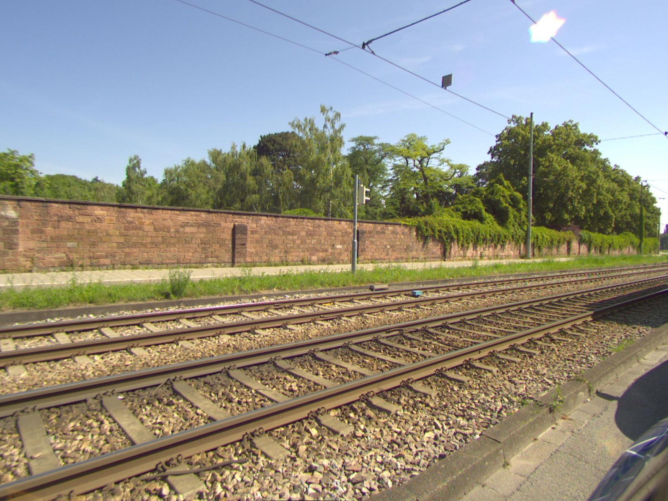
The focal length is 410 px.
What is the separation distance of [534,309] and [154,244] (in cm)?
1139

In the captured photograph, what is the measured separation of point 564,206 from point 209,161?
1979 inches

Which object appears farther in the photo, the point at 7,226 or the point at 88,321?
the point at 7,226

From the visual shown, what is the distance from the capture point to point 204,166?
207 feet

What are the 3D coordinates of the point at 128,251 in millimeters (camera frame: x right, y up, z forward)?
(-6652, -37, 12999)

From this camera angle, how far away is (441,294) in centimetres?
1224

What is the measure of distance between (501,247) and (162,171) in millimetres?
53944

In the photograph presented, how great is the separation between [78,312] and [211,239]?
8184 mm

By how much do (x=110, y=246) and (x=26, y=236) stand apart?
223 cm

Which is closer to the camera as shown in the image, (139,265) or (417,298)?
(417,298)

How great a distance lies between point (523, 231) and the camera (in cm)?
3418

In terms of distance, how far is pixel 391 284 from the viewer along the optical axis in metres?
12.8

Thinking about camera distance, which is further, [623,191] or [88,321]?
[623,191]

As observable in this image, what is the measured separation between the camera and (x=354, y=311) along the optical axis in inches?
329

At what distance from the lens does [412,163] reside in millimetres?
48756

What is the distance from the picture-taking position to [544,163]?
1923 inches

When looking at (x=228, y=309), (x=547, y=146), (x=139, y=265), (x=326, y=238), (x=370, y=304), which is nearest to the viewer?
(x=228, y=309)

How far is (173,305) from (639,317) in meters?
9.75

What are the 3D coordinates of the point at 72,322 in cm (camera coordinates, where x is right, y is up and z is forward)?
(-404, -108, 615)

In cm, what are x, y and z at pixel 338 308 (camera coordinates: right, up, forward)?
(7, -108, 808)

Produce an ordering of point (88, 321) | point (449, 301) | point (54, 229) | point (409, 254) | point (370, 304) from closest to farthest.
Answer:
point (88, 321), point (370, 304), point (449, 301), point (54, 229), point (409, 254)

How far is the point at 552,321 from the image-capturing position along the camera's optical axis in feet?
27.4

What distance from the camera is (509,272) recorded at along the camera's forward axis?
18513 mm
